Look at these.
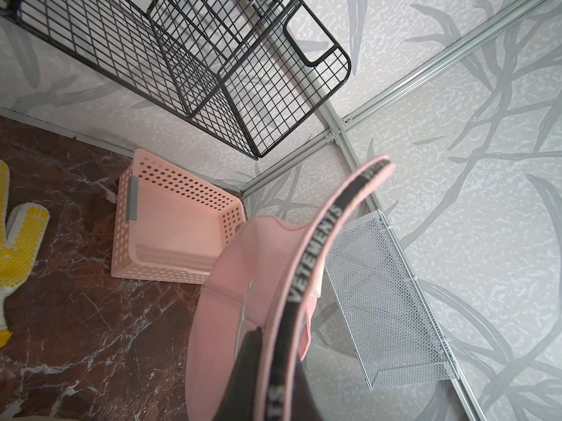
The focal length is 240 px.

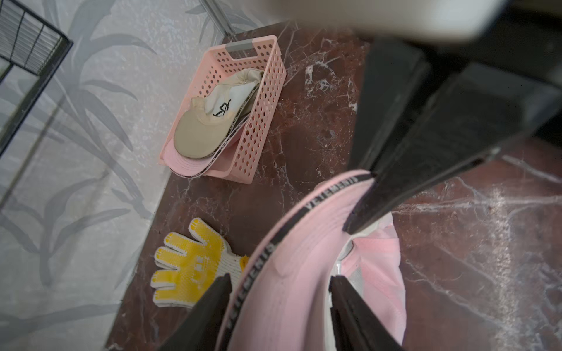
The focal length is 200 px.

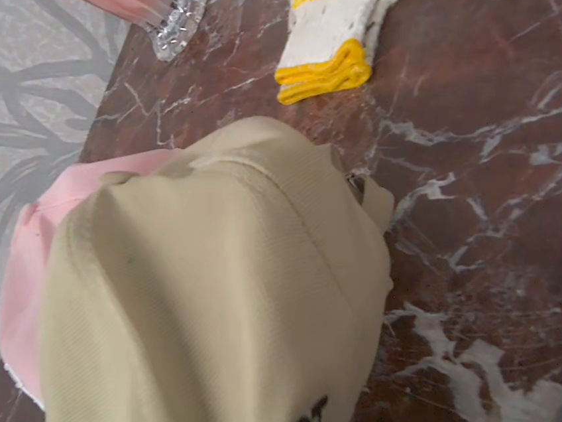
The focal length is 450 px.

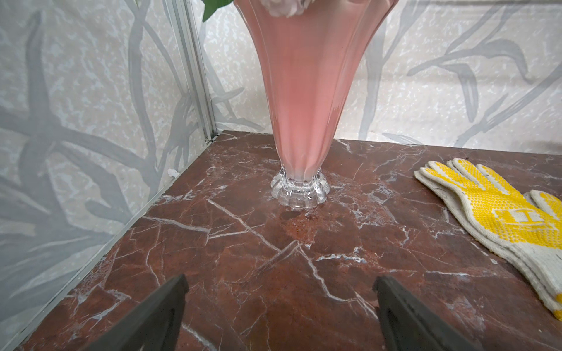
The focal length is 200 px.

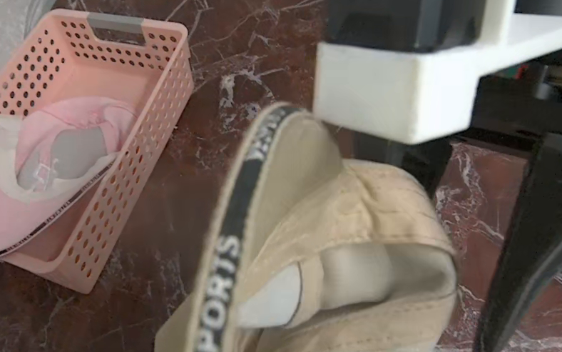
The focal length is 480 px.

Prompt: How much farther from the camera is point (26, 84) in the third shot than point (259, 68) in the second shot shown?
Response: 8.0 in

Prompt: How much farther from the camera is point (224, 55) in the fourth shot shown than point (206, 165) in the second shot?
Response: 3.9 in

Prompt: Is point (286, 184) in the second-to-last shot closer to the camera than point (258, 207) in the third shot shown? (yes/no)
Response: no

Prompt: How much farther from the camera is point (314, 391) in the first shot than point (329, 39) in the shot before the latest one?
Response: 21.9 in

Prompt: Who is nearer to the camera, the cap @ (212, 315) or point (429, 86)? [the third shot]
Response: the cap @ (212, 315)

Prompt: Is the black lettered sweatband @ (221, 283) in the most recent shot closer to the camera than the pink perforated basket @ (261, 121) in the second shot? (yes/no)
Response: yes

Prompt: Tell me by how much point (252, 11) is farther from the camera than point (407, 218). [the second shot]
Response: approximately 13.3 in

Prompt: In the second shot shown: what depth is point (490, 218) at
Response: approximately 9.7 in

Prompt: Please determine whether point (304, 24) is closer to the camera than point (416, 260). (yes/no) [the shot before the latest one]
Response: yes

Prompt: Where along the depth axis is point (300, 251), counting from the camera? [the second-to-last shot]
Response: approximately 9.2 in

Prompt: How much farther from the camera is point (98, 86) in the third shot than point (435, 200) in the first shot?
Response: 4.8 in

